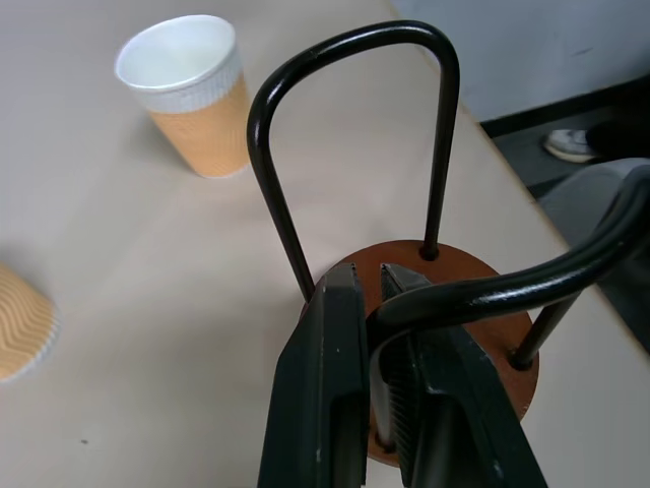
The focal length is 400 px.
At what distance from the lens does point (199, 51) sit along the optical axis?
263 millimetres

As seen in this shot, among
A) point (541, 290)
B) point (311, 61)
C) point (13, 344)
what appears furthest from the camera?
point (13, 344)

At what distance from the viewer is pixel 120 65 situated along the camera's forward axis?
0.746 ft

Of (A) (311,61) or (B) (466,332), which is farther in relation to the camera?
(A) (311,61)

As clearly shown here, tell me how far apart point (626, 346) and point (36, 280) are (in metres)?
0.346

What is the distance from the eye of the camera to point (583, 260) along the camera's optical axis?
6.2 cm

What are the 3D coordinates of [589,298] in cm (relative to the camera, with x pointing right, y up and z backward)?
(13.6, -2.7, -20.5)

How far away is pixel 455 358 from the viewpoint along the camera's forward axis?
0.064m

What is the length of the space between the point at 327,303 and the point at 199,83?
0.630 feet

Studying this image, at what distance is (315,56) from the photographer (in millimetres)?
91

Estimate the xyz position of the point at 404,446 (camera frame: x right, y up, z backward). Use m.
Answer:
(0.014, -0.035, -0.069)

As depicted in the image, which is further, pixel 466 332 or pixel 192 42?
pixel 192 42

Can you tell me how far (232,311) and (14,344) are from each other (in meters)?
0.118

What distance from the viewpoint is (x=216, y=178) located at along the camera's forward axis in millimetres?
285

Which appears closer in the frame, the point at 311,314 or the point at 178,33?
the point at 311,314

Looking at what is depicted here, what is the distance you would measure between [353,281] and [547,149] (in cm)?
126.1

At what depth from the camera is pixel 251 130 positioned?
0.308ft

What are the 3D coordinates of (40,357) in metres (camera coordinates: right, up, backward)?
(-0.169, -0.066, -0.235)

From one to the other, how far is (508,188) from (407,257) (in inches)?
4.22

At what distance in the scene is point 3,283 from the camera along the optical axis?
0.659 ft

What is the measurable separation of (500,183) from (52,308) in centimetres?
28.7

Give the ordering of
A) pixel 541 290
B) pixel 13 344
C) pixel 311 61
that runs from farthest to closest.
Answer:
pixel 13 344, pixel 311 61, pixel 541 290

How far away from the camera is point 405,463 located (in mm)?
71
